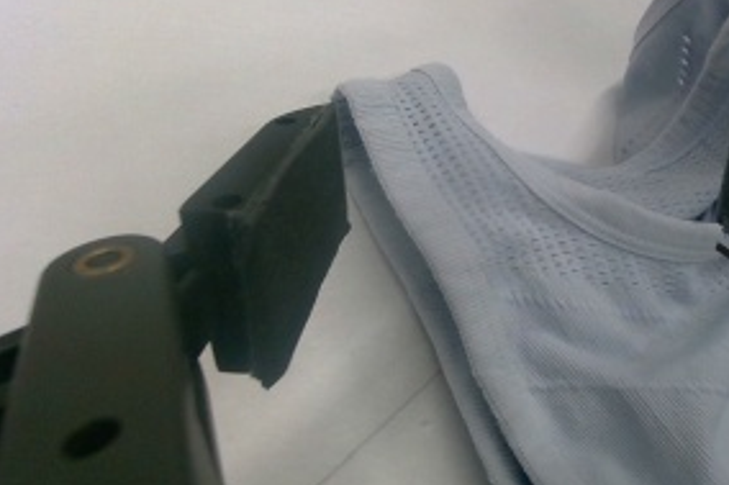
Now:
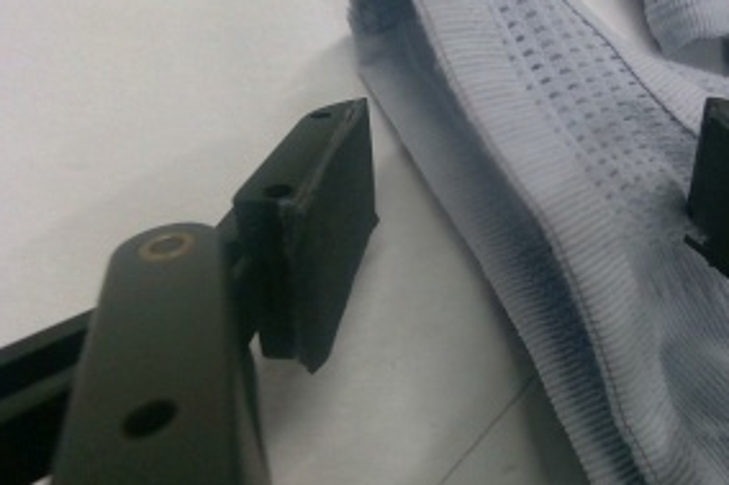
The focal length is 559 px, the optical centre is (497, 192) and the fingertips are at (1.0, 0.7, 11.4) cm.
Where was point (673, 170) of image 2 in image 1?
[532, 224]
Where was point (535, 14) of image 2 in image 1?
[439, 133]
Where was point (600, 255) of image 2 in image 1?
[465, 275]
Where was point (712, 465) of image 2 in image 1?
[540, 407]
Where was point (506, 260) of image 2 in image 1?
[420, 287]
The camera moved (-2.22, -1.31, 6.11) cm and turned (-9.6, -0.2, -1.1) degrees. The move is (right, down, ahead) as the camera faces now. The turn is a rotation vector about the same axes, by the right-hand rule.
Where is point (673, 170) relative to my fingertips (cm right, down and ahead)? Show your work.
Match in image 1: (532, 224)
Lens distortion: small
Corrected for the turn = (532, 224) rotated by (9.6, 0.2, 1.1) degrees = (534, 131)
Shift in x = 534 - 673 = -139 px
Pixels from centre = 534 - 497 = 37 px
Depth = (focal length · move right - pixels from centre · move ahead) / shift = (559 · (-2.22) - 37 · 6.11) / (-139) = (-1240.98 - 226.07) / (-139) = -1467.05 / (-139) = 10.6 cm
Right of the camera = (x - centre x) · depth / focal length = (673 - 497) · 10.6 / 559 = 3.3 cm
Down from the camera = (y - centre y) · depth / focal length = (170 - 192) · 10.6 / 559 = -0.4 cm
From the fingertips = (right, down, depth) - fingertips = (3.3, -0.4, 10.6) - (1.0, 0.7, 11.4) = (2.3, -1.1, -0.8) cm
Would closing now pinch that exact spot? maybe
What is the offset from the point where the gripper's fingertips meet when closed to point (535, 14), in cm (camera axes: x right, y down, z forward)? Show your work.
Match in image 1: (439, 133)
Lens distortion: small
Corrected for the turn = (439, 133) rotated by (9.6, 0.2, 1.1) degrees = (441, 35)
Shift in x = 441 - 535 = -94 px
Pixels from centre = 441 - 497 = -56 px
Depth = (focal length · move right - pixels from centre · move ahead) / shift = (559 · (-2.22) - (-56) · 6.11) / (-94) = (-1240.98 - (-342.16)) / (-94) = -898.82 / (-94) = 9.6 cm
Right of the camera = (x - centre x) · depth / focal length = (535 - 497) · 9.6 / 559 = 0.7 cm
Down from the camera = (y - centre y) · depth / focal length = (14 - 192) · 9.6 / 559 = -3.1 cm
From the fingertips = (right, down, depth) - fingertips = (0.7, -3.1, 9.6) - (1.0, 0.7, 11.4) = (-0.3, -3.8, -1.8) cm
Would closing now pinch that exact spot? no
